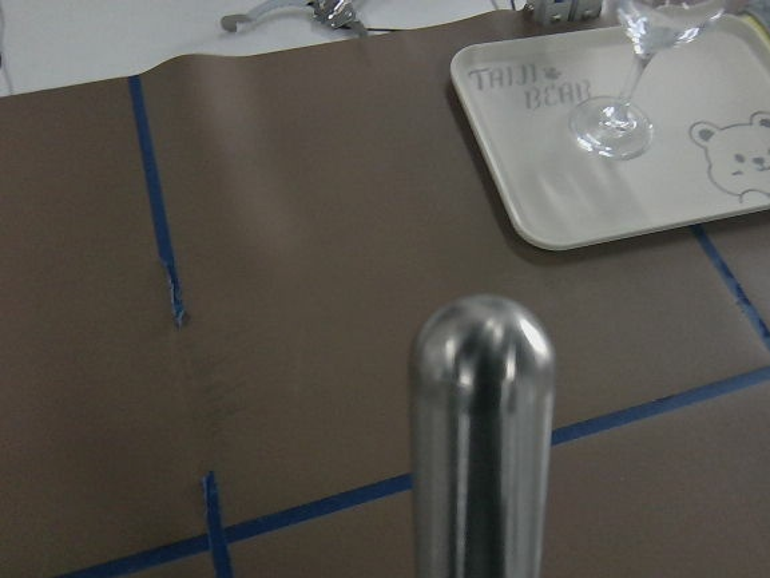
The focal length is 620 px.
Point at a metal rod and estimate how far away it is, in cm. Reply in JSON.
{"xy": [483, 375], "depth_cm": 9.2}
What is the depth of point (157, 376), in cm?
39.1
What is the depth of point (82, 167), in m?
0.44
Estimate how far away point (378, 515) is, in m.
0.37
